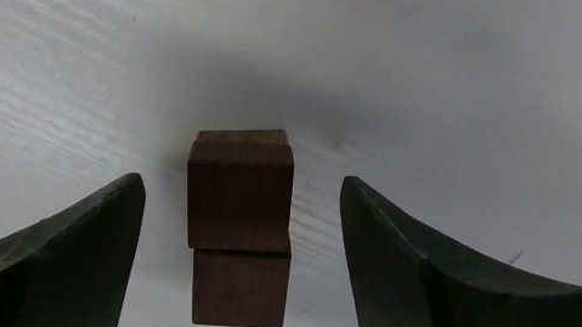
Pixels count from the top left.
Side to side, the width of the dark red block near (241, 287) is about 2.9 centimetres.
